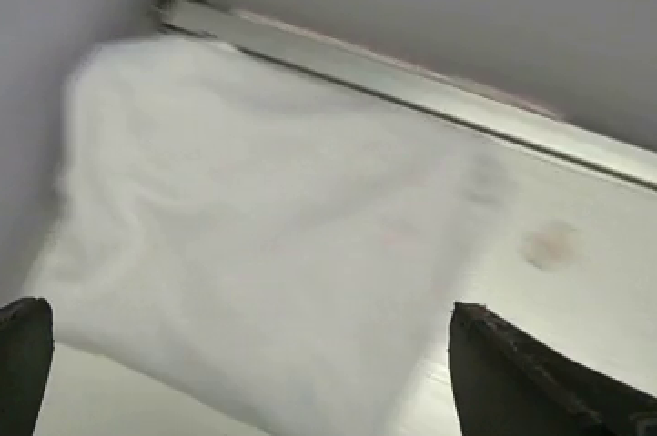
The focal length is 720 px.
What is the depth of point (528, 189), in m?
0.43
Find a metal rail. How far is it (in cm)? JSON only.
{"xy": [650, 158], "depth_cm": 43.2}
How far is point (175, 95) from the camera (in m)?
0.47
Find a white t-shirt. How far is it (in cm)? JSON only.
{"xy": [250, 231], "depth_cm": 44.6}
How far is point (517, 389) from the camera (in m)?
0.11
